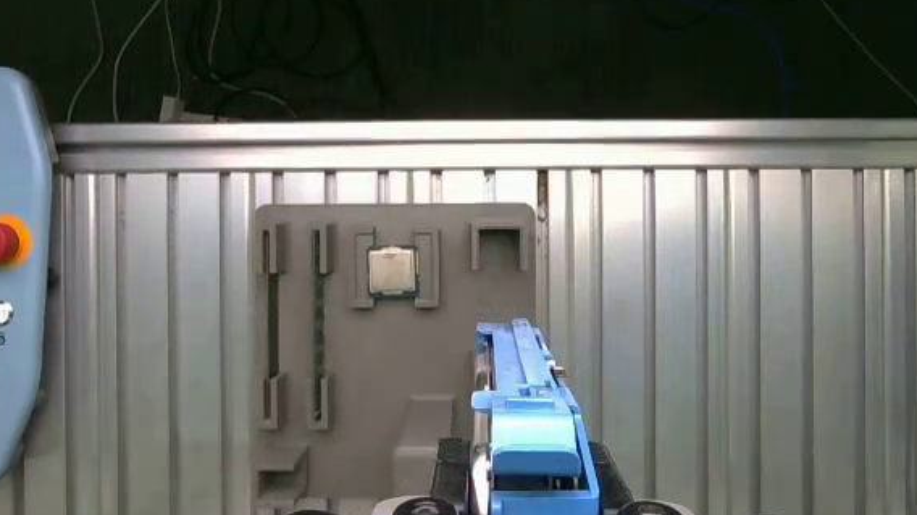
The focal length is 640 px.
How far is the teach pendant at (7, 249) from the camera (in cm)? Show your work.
Physical size: about 28.5 cm
Endpoints: (7, 68), (7, 470)
Apparent size = 470 - 68 = 402 px
Depth = focal length * physical size / apparent size = 640 * 28.5 / 402 = 45.4 cm
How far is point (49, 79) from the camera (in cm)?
132.3
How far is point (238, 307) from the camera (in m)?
0.480
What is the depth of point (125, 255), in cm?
48.1
